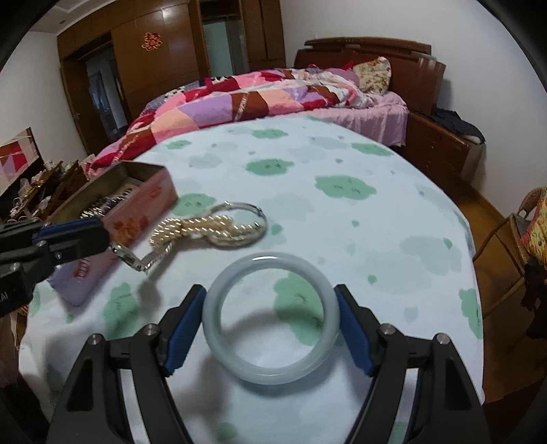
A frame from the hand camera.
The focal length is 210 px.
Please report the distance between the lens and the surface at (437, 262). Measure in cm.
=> 13.5 centimetres
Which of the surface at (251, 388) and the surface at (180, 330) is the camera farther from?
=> the surface at (251, 388)
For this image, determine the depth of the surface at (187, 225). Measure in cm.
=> 18.8 centimetres
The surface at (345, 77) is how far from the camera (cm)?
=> 115.1 centimetres
